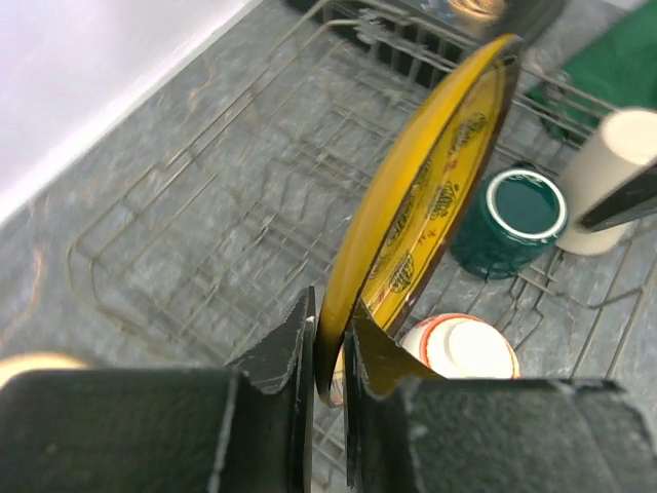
[INFO] range to point <342, 343>: 11.6 cm.
[INFO] farthest of point <495, 369> and point <119, 283>: Point <119, 283>.
[INFO] point <561, 274> depth from viewpoint: 42.7 cm.
